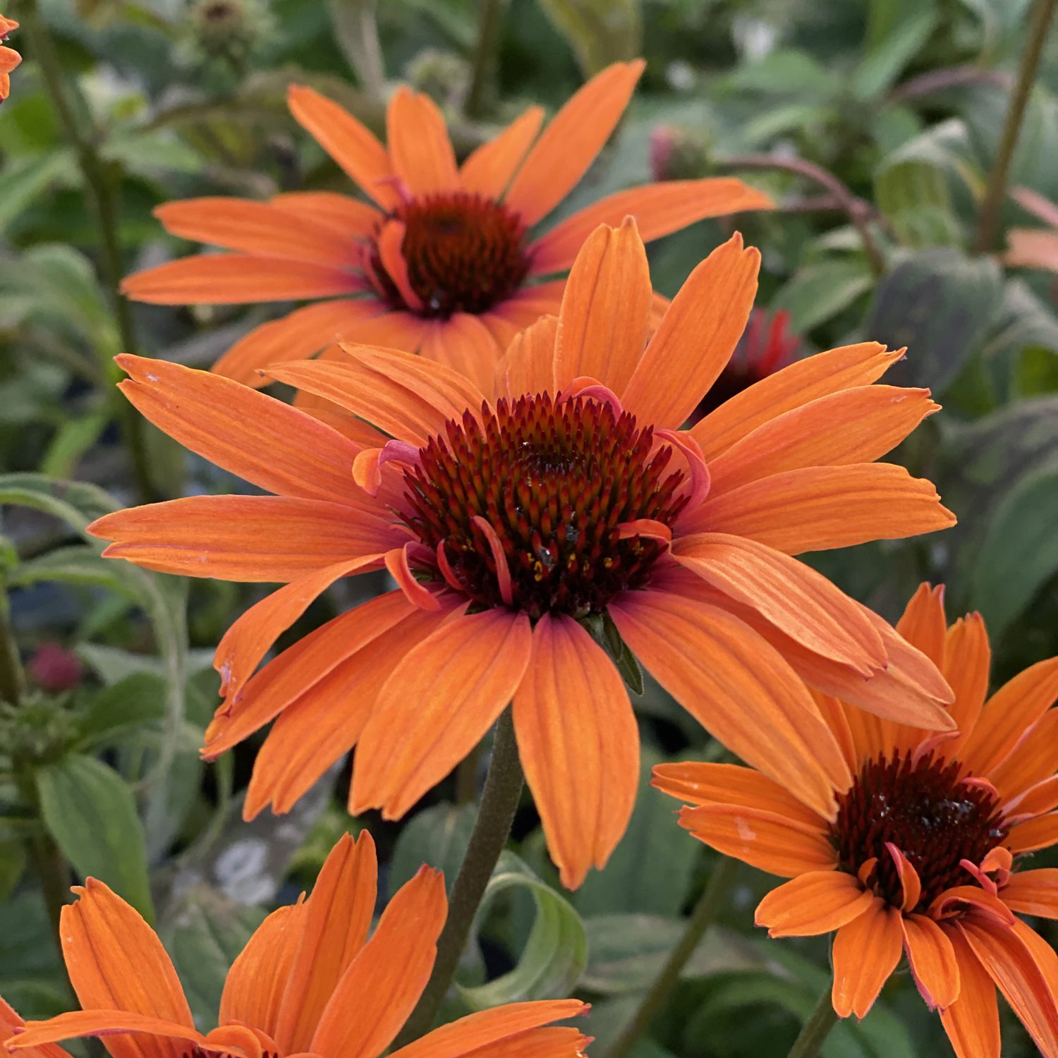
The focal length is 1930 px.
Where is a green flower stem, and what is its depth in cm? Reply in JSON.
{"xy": [473, 872], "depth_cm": 26.5}
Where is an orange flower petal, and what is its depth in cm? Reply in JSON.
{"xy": [242, 537], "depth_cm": 25.4}
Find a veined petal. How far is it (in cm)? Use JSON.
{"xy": [575, 745], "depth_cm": 23.0}
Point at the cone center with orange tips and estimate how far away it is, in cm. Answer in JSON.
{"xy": [915, 827], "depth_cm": 27.8}
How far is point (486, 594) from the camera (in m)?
0.259
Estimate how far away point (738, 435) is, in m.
0.269
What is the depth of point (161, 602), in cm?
31.3
